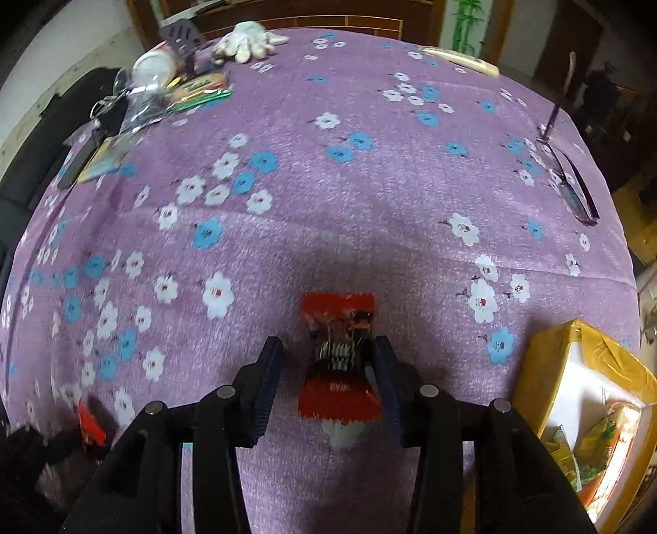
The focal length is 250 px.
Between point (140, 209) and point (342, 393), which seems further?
point (140, 209)

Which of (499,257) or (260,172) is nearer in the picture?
(499,257)

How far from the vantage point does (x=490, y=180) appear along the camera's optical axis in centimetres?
16.7

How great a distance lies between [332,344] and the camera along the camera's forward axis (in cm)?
11.5

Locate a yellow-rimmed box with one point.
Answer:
(591, 369)

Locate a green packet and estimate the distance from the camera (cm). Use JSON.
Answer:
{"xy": [201, 88], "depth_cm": 22.1}

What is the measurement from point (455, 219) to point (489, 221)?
3.0cm

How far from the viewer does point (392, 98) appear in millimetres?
212

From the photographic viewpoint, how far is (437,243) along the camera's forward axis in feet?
0.485

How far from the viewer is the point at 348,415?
0.104m

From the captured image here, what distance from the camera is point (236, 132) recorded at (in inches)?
7.68

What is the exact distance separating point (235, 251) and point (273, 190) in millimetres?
51

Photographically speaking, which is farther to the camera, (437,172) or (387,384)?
(437,172)

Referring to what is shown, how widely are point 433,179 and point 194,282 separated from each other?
0.182 meters

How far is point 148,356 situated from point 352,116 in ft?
0.829

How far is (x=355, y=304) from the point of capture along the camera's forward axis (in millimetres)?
129

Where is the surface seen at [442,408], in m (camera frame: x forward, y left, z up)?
(0.067, -0.037, -0.042)

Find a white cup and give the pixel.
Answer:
[153,66]

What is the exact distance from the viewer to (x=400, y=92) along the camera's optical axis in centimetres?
21.8

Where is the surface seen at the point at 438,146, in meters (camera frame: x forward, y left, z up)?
(0.182, -0.096, 0.113)
